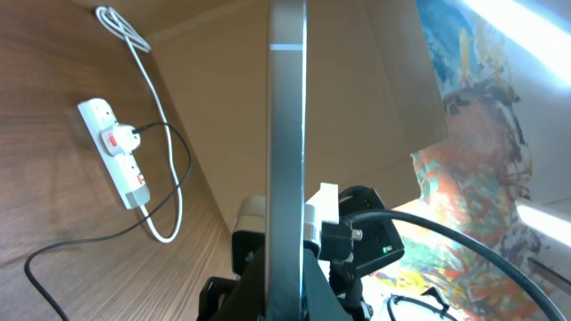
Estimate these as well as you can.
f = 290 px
Question: Looking at this photo, what's the depth of point (399, 158) (mm)? Answer in JSON.
Answer: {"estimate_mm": 925}

Question: Guess how far point (70, 187) is from the lens. Answer in mm. Answer in JSON.
Answer: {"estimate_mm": 417}

Question: Can you tell how far point (493, 94) is from the camera (mm)? Answer in JSON.
Answer: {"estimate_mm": 2453}

Question: For this image, is point (236, 89) less than 2000 mm away from the camera? Answer in JSON.
Answer: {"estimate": true}

Question: Point (385, 123): how much farther than point (296, 104) (mm)? Answer in JSON.
Answer: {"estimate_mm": 835}

Question: What's the camera depth reading for point (219, 108) (mm)? Answer in JSON.
Answer: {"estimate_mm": 903}

Question: how far away is point (70, 187) from point (236, 89)
Answer in mm. Answer in JSON.
Answer: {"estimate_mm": 559}

